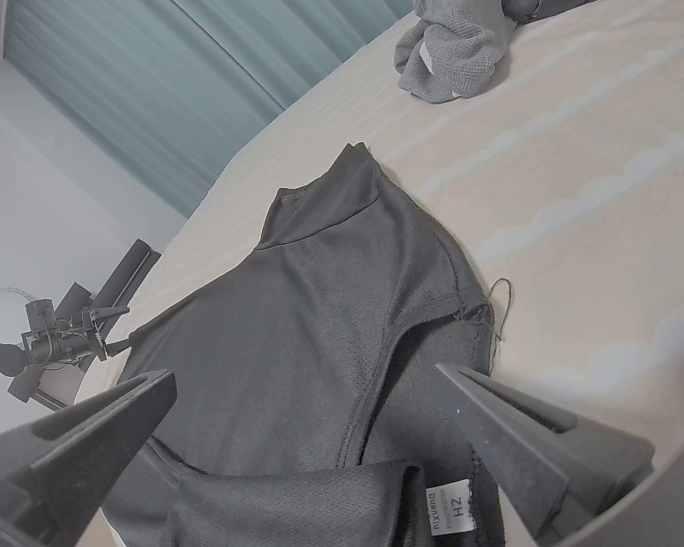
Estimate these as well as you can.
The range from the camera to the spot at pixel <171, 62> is 1.20 meters.
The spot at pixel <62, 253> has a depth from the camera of 1.55 meters.
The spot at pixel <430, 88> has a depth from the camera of 0.27 meters.
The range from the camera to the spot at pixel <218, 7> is 0.95 meters.
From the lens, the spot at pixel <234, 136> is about 1.63 meters away.
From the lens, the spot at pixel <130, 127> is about 1.58 meters away.
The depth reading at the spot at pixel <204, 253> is 0.54 meters.
